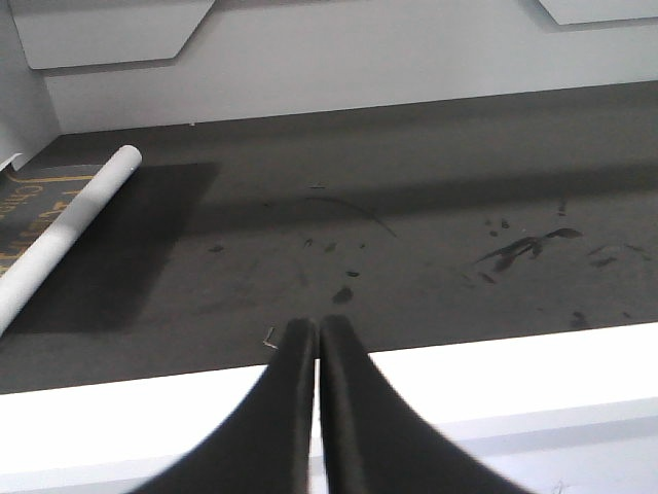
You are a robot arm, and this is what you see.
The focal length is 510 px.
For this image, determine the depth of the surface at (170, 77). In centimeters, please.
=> 92.6 centimeters.
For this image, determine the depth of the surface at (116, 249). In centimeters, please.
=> 55.7 centimeters.
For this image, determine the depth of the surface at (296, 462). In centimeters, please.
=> 6.4 centimeters.
